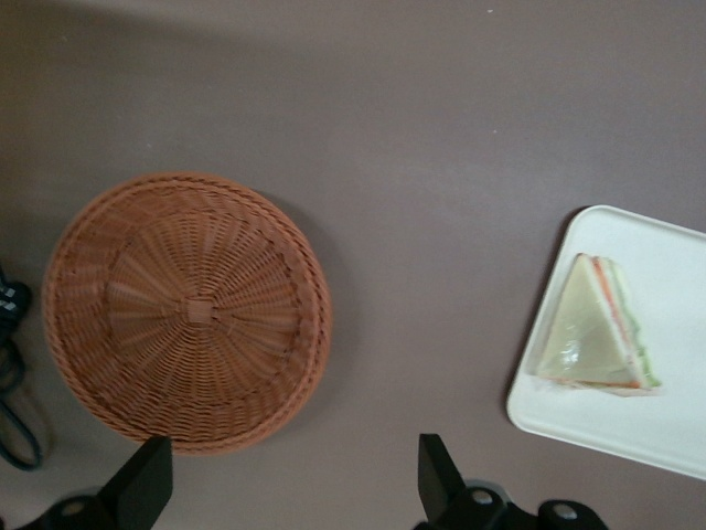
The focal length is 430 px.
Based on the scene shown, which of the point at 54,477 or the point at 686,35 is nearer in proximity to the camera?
the point at 686,35

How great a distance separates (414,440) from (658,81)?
1.543 feet

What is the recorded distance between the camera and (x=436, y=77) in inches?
17.61

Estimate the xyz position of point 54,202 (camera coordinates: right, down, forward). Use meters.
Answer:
(-0.335, -0.075, 0.472)

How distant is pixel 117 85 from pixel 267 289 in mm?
271

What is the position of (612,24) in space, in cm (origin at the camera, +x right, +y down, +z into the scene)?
(26.4, -25.2, 43.7)

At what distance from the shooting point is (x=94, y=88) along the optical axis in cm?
45.5

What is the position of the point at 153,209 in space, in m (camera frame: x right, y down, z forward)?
(-0.211, -0.064, 0.445)

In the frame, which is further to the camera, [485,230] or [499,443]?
[499,443]

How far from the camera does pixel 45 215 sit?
0.475 meters

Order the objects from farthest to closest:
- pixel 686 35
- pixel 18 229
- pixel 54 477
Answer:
1. pixel 54 477
2. pixel 18 229
3. pixel 686 35

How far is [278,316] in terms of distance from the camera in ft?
1.541

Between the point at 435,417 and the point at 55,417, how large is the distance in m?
0.451

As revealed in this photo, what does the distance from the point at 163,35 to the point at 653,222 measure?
1.836 ft

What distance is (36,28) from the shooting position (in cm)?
44.9

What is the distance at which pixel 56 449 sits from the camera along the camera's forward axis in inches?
20.18

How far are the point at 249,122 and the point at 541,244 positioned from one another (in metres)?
0.343

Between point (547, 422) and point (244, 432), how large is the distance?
1.122 feet

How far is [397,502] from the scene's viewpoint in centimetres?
51.3

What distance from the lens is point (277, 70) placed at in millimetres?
449

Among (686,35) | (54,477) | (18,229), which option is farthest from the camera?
(54,477)

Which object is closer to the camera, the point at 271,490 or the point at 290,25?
the point at 290,25

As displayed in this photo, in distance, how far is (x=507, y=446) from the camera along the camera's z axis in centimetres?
50.1
